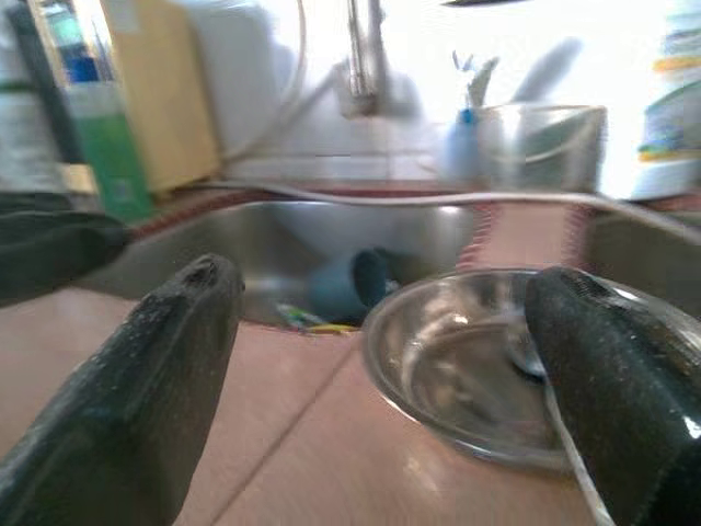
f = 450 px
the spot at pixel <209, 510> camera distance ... 16.2 cm.
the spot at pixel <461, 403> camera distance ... 20.1 cm.
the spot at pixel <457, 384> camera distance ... 21.3 cm.
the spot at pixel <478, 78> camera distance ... 48.5 cm.
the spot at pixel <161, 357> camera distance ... 6.3 cm.
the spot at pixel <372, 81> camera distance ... 60.7 cm.
